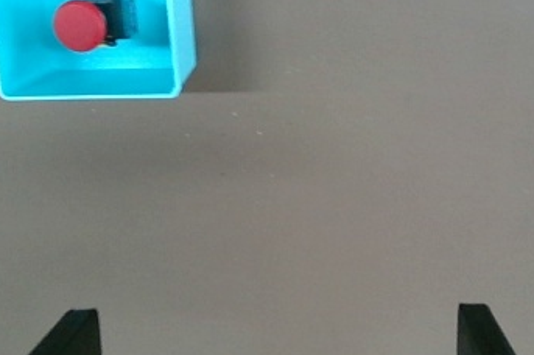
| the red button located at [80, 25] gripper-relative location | 17 cm left, then 9 cm up, then 28 cm forward |
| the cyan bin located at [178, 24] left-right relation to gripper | left |
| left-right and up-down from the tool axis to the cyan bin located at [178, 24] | 10 cm left, then 9 cm up |
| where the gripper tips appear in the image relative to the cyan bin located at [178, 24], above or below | below |
